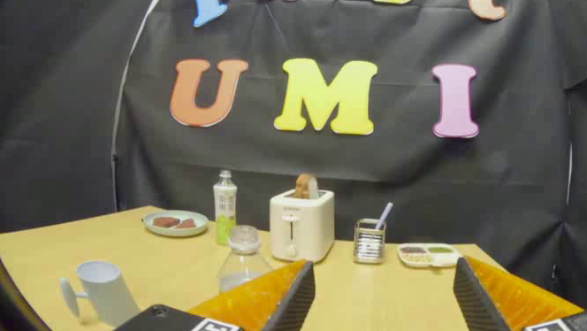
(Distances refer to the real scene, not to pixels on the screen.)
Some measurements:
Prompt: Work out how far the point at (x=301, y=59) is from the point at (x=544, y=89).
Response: Approx. 85.0 cm.

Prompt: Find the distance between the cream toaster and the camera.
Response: Approx. 64.1 cm.

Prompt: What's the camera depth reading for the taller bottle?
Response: Approx. 75.0 cm.

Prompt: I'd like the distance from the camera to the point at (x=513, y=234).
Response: Approx. 68.7 cm.

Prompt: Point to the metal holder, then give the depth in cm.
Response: (x=369, y=241), 64.9 cm

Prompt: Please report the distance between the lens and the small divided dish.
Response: Approx. 59.4 cm.

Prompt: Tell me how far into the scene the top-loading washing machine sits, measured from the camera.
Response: I don't see any top-loading washing machine in this image.

